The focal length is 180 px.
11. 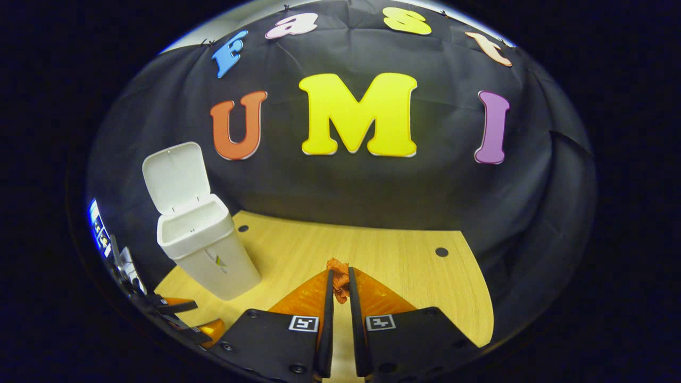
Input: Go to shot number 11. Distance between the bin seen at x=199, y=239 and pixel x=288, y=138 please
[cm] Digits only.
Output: 42.7
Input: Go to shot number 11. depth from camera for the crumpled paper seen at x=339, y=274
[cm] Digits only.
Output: 13.4
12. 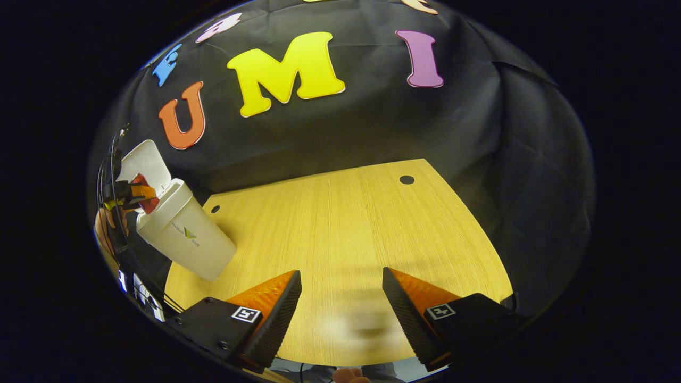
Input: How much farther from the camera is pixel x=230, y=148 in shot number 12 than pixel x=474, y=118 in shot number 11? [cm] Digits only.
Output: 16.4
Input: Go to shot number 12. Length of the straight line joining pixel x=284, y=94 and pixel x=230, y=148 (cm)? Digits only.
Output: 30.0
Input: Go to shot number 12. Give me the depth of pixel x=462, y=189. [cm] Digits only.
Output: 72.3
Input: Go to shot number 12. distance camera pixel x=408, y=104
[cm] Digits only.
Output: 46.3
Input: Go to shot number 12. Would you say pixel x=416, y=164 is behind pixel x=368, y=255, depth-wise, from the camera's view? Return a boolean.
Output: True
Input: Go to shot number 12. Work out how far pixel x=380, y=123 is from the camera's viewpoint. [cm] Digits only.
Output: 51.7
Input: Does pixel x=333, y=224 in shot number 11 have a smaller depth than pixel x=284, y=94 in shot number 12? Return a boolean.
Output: False
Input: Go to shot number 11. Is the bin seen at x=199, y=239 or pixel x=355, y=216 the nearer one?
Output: bin seen at x=199, y=239
